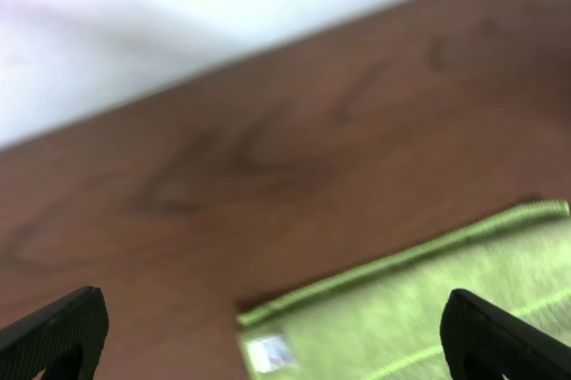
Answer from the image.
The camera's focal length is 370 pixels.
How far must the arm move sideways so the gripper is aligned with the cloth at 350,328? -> Approximately 5.8 cm right.
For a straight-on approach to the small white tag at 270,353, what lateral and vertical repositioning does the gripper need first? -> Move the gripper 0.0 cm right and 14.7 cm down.
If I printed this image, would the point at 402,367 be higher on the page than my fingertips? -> No.
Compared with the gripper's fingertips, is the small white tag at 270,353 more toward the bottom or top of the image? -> The small white tag at 270,353 is nearer the bottom of the image than the gripper's fingertips.
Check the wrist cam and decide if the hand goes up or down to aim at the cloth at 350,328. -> Down, in the camera frame.
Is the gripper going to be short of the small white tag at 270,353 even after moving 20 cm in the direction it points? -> No
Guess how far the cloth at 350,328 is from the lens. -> Roughly 26.3 cm from the viewpoint.
